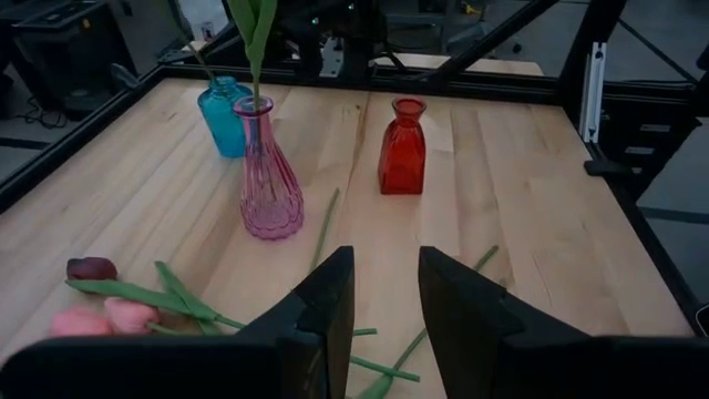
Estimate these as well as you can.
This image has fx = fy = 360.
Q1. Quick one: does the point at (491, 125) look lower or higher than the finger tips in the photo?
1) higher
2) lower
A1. 1

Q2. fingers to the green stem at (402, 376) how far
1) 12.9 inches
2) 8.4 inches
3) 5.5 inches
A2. 2

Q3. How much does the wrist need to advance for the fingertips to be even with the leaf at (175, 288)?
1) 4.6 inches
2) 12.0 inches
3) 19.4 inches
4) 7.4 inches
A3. 4

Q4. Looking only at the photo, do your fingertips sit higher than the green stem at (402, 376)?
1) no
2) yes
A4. 2

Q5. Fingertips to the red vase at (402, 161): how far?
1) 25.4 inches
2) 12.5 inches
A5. 2

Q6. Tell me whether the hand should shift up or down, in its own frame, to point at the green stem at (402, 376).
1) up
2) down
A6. 2

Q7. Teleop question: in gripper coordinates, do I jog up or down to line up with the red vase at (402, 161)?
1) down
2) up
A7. 1

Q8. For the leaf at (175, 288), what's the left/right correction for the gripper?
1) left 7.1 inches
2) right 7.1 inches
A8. 1

